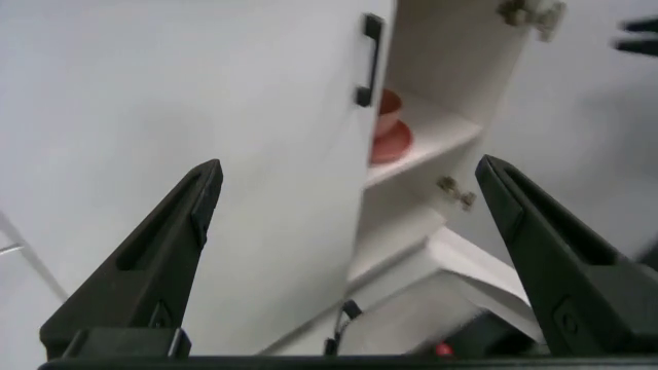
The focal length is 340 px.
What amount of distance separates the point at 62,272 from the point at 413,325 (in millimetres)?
489

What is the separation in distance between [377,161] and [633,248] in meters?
0.518

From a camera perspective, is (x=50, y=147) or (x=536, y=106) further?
(x=536, y=106)

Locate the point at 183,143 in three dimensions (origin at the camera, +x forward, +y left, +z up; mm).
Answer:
(291, 126, 41)

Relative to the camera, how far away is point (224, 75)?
27.8 cm

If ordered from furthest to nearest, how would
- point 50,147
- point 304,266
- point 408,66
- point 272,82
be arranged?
point 408,66, point 304,266, point 272,82, point 50,147

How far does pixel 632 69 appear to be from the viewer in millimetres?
540

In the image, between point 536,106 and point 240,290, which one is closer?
point 240,290

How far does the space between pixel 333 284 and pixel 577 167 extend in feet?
1.710

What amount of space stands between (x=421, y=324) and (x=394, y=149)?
0.308 meters

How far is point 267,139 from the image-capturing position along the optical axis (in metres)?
0.343

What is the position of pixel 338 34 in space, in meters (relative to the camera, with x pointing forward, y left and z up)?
(0.323, -0.009, 0.151)

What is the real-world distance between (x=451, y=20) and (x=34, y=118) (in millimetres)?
740

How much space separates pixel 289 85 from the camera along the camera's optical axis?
0.322 meters

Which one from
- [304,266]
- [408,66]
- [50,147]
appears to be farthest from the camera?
[408,66]

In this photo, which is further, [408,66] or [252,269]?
[408,66]

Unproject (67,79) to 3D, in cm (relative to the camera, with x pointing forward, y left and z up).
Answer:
(21.8, 17.1, 7.3)

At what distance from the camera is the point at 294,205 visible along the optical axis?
0.425m

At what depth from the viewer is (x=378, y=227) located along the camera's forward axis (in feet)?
2.869

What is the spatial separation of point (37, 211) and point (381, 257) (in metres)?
0.675

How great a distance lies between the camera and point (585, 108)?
23.71 inches

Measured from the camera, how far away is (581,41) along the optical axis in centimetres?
57.0

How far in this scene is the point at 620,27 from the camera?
1.744 feet
